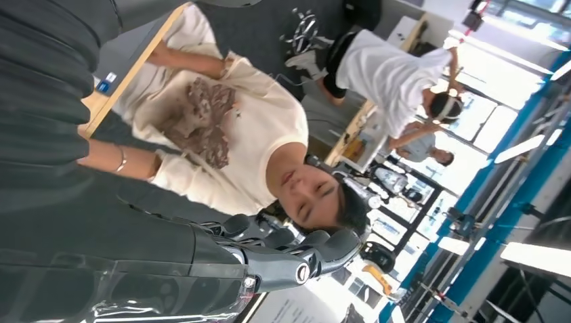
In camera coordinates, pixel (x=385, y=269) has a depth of 184 cm.
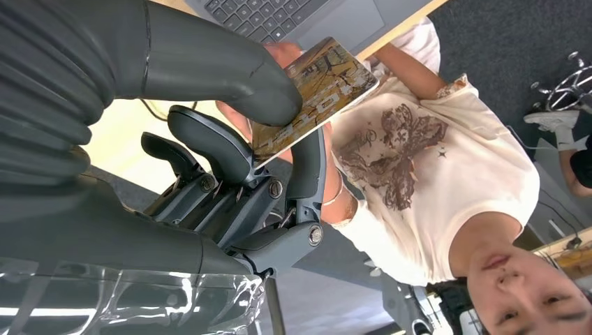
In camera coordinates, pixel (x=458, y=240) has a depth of 56 cm.
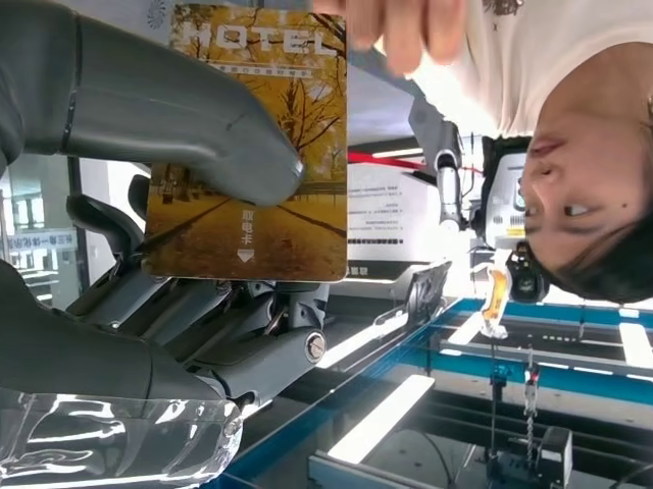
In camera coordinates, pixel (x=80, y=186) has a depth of 316 cm.
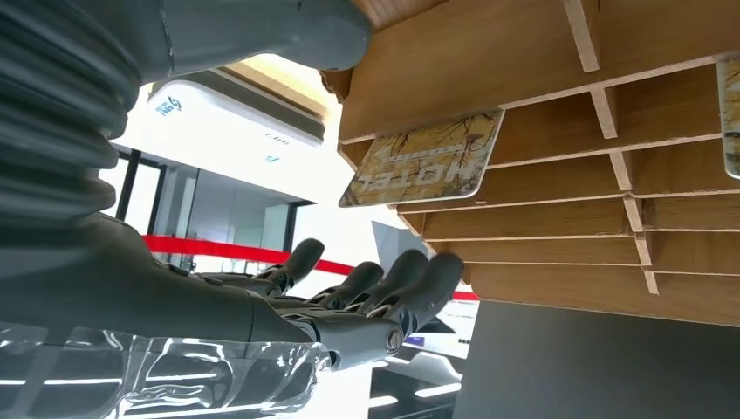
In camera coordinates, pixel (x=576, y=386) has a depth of 23 cm.
